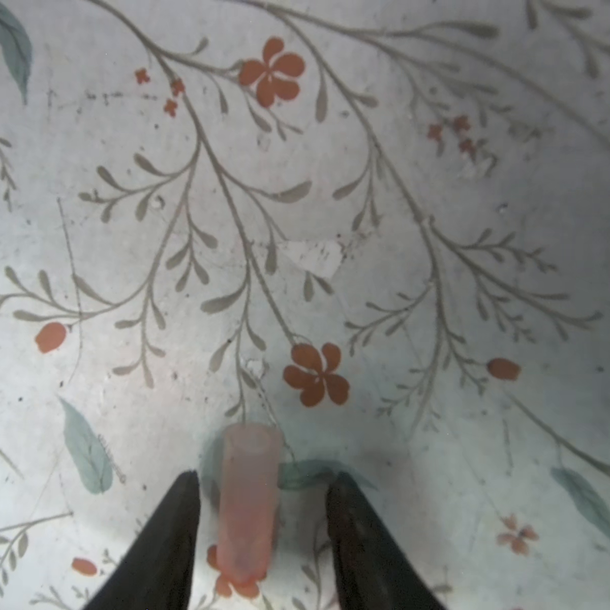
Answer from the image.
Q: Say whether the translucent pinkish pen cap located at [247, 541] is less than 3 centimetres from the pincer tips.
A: Yes
